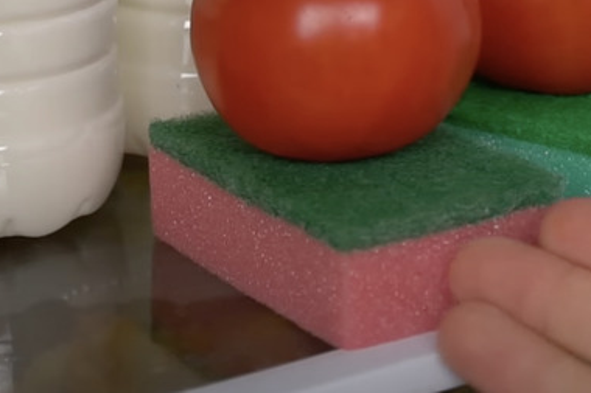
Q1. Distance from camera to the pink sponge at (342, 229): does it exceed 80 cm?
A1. No.

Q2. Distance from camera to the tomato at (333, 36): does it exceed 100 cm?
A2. No.

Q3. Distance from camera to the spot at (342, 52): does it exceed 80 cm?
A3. No.

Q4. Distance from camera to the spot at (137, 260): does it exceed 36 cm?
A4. Yes.

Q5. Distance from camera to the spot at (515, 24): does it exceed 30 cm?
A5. Yes.

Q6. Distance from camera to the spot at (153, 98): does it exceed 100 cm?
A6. No.

